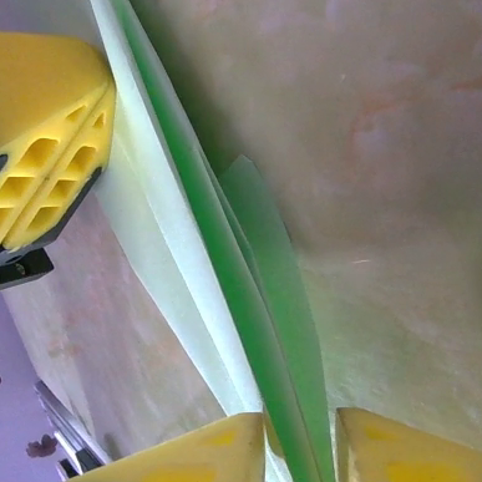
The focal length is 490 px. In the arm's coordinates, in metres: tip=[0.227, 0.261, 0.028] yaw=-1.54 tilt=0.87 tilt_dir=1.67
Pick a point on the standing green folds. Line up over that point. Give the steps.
Standing green folds: at (249, 279)
Going straight down, the gripper lands at: (358, 390)
Gap right in the image ≈ -0.025 m
Gap up in the image ≈ 0.019 m
Image right, in the arm's axes = (cos(yaw), sin(yaw)) = (cos(-1.54), sin(-1.54)) = (0.031, -1.000)
Image up, in the arm's axes = (-sin(yaw), cos(yaw)) = (1.000, 0.031)
Move = gap right × image right + gap up × image up = -0.025 × (0.031, -1.000) + 0.019 × (1.000, 0.031) = (0.018, 0.026) m
Target = tip + move = (0.227, 0.261) + (0.018, 0.026) = (0.245, 0.287) m
Length of the move = √(0.018² + 0.026²) = 0.032 m
Already lined up (within 0.02 m)? 0.032 ≥ 0.02, so no
